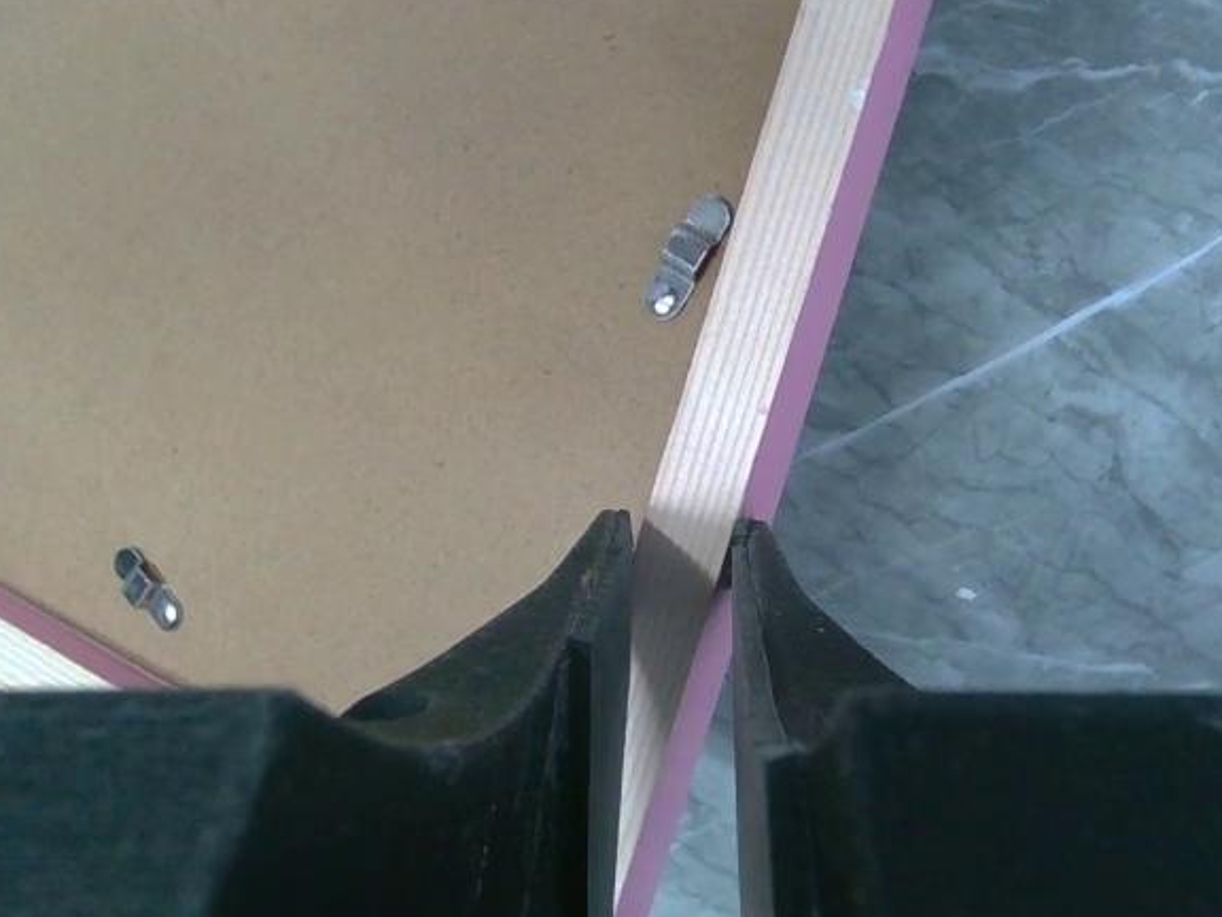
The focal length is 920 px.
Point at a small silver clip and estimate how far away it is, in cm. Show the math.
Pixel: (694, 238)
Edge pixels: (652, 313), (719, 197)
Size in pixels = √((719 - 652)² + (313 - 197)²) = 134 px
True size ≈ 2.8 cm
Depth = focal length · true size / size in pixels = 920 · 2.8 / 134 = 19.2 cm
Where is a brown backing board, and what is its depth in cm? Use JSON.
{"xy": [257, 179], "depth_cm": 22.9}
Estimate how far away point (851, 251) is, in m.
0.15
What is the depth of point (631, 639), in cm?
9.3
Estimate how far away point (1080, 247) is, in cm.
22.5
